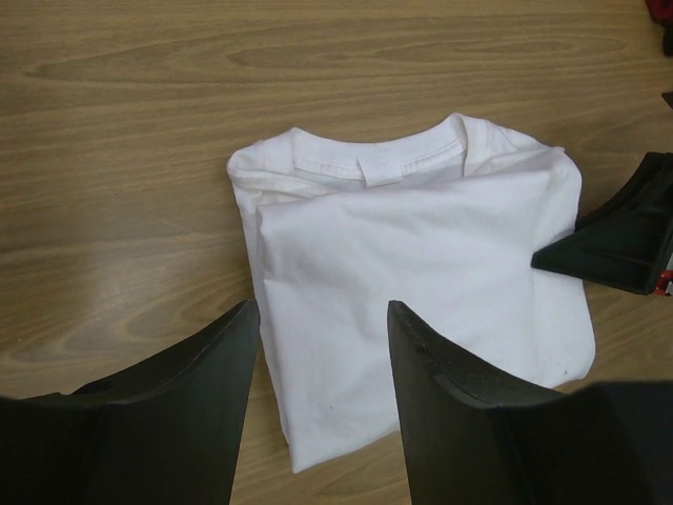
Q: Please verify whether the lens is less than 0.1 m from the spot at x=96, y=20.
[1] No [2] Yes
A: [1] No
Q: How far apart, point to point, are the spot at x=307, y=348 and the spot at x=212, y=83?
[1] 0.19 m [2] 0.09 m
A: [1] 0.19 m
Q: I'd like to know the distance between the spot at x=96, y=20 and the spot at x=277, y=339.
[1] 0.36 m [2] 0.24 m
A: [2] 0.24 m
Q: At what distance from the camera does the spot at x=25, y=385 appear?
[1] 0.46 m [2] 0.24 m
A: [2] 0.24 m
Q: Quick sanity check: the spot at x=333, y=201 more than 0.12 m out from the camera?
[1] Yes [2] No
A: [1] Yes
